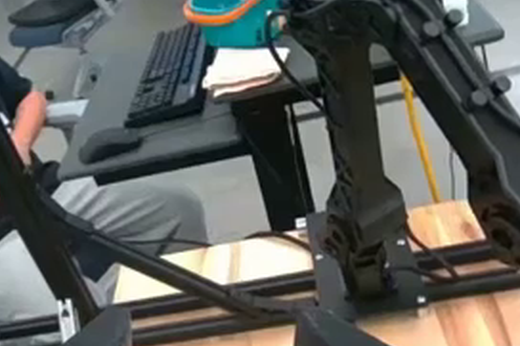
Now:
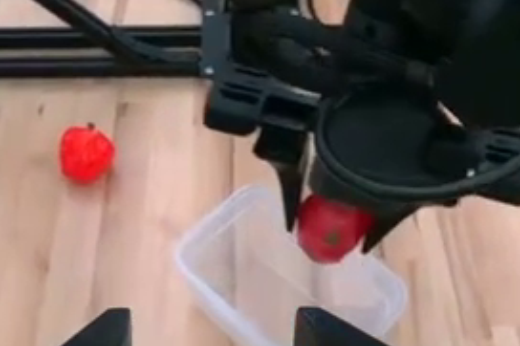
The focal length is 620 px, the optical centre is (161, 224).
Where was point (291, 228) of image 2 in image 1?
out of view
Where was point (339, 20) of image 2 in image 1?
[448, 239]
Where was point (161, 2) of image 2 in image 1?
[272, 252]
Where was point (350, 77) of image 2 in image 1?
moved
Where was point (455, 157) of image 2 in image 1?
moved
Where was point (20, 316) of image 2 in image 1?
out of view
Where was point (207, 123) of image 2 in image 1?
out of view
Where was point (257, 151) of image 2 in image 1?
out of view
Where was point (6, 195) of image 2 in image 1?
out of view
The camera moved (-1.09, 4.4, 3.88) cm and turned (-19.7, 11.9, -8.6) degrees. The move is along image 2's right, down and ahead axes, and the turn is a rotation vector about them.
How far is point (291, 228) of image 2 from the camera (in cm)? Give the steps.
Same point in image 1: out of view, so can't triangulate
Depth by eye: about 42.5 cm
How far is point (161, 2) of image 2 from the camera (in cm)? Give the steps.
Same point in image 1: (272, 252)
Lens distortion: small
Without the rotation = (272, 252) rotated by (19.7, -11.9, 8.6) degrees = (154, 42)
Disparity in y = 42 - 2 = 40 px
Pixels from centre = 42 - 224 = -182 px
Depth = (focal length * move down - pixels from centre * move ahead) / disparity = (620 * 4.4 - (-182) * 3.88) / 40 = (2728 - (-706.16)) / 40 = 3434.16 / 40 = 85.9 cm
